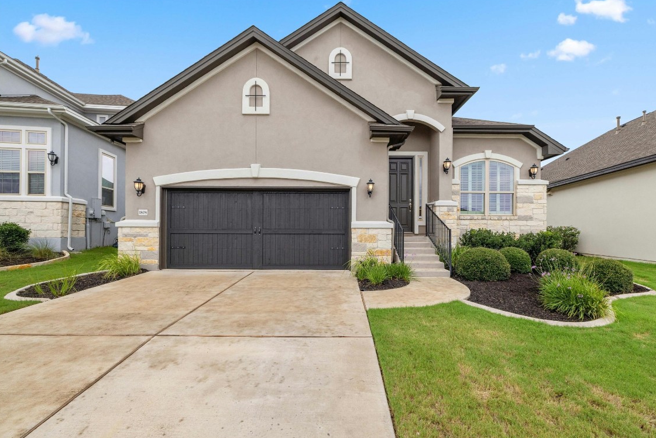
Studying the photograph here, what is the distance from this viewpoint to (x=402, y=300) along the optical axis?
5330mm

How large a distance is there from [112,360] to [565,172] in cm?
1898

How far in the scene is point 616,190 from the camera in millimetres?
11306

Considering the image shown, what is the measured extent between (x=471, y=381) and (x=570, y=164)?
704 inches

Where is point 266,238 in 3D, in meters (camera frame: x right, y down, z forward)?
(-1.69, 0.52, 8.09)

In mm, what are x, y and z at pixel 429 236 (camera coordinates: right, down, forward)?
(3210, 563, 9214)

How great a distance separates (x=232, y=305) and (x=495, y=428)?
159 inches

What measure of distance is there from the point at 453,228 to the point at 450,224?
0.49 ft

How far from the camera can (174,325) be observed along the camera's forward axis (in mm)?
4108

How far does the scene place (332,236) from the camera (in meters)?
8.06

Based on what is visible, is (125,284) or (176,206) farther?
(176,206)

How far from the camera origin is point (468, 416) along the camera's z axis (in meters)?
2.25

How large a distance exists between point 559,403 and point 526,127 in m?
9.83

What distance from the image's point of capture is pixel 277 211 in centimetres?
810

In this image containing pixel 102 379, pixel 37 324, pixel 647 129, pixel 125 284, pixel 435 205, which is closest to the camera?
pixel 102 379

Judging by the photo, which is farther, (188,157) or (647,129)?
(647,129)

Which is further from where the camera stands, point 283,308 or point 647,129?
point 647,129

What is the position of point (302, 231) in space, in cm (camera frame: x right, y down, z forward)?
(-69, 33, 809)

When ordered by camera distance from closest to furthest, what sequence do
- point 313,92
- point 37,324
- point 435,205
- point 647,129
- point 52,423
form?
point 52,423 < point 37,324 < point 313,92 < point 435,205 < point 647,129

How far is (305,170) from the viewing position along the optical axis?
7.82 metres

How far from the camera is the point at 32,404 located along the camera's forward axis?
243 cm

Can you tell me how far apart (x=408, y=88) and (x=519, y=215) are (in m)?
5.80

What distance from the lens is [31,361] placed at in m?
3.12
